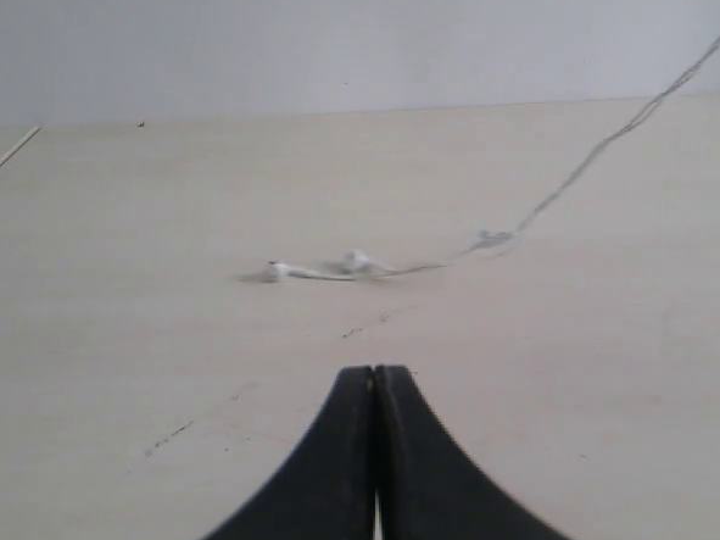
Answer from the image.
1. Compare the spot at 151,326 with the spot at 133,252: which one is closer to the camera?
spot at 151,326
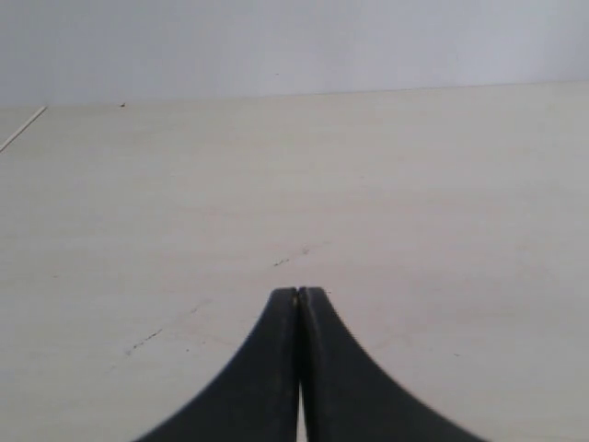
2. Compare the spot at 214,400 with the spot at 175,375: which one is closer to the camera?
spot at 214,400
